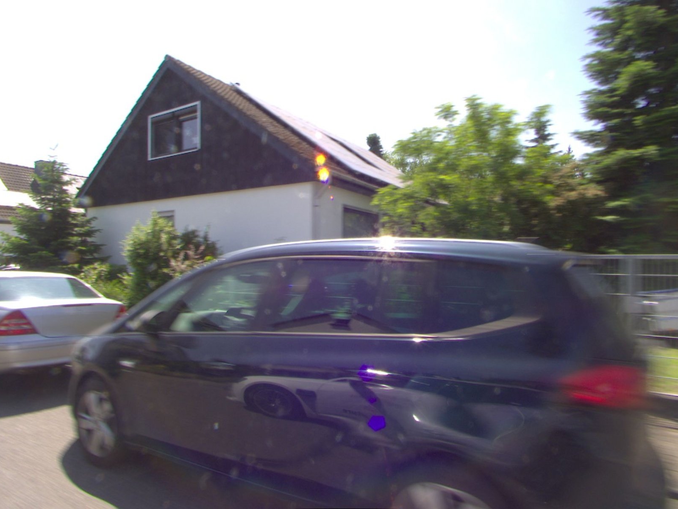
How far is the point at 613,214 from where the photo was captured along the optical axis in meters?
9.35

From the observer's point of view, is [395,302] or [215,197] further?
[215,197]

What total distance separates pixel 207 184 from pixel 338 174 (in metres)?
3.95

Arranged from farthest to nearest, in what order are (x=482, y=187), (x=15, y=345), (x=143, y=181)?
(x=143, y=181), (x=482, y=187), (x=15, y=345)

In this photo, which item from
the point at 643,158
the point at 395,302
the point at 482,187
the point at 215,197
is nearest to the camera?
the point at 395,302

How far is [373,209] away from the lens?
12609 mm

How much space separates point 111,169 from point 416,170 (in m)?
10.2

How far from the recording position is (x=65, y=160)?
13.5 m

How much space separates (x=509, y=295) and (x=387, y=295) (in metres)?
0.58

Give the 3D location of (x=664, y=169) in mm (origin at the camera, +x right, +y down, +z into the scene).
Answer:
(7530, -1899, 9603)

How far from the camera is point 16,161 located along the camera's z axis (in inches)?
1021

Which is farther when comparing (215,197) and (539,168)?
(215,197)

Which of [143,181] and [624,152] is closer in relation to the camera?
[624,152]

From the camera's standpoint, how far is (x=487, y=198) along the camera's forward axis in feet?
34.1

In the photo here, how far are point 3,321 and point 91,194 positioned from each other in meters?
11.8

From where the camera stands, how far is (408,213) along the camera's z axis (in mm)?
9817

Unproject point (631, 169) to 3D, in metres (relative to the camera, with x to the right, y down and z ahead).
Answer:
(6.46, -1.79, 9.16)

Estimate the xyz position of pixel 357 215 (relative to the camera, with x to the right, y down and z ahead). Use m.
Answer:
(0.56, -1.11, 12.30)

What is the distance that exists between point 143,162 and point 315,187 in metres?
6.67

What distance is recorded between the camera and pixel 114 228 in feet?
46.8

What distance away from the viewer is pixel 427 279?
2.08 meters

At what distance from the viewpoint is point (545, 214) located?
31.4ft

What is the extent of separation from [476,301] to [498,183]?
7.68m
